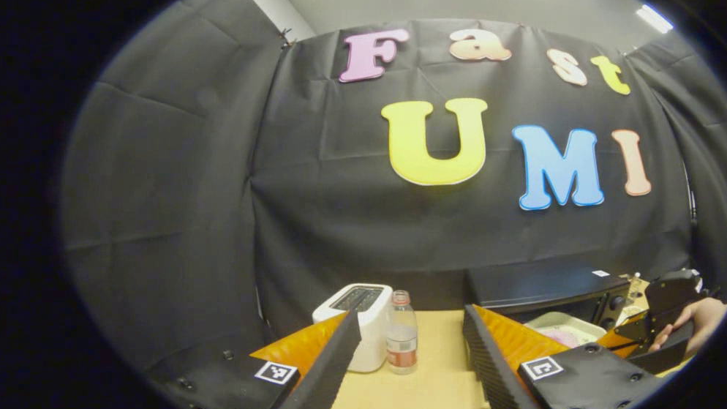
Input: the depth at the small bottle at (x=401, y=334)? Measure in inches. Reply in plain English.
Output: From the lens, the small bottle at (x=401, y=334) is about 14.5 in away.
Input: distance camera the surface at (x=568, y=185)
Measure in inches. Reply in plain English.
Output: Measured from the camera, the surface at (x=568, y=185) is 21.9 in away.
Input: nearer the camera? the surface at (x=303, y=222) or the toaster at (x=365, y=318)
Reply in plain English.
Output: Of the surface at (x=303, y=222) and the toaster at (x=365, y=318), the lower depth value goes to the toaster at (x=365, y=318).
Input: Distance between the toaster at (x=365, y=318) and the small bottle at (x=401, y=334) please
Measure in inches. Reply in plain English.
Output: The vector from the toaster at (x=365, y=318) to the small bottle at (x=401, y=334) has a length of 3.1 in.
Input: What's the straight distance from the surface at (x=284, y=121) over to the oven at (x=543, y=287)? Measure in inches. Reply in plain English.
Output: The distance separating the surface at (x=284, y=121) and the oven at (x=543, y=287) is roughly 39.8 in.
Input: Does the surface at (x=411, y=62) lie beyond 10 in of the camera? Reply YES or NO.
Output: YES
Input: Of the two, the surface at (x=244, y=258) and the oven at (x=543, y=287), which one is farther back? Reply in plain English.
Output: Of the surface at (x=244, y=258) and the oven at (x=543, y=287), the more distant from the viewpoint is the surface at (x=244, y=258).
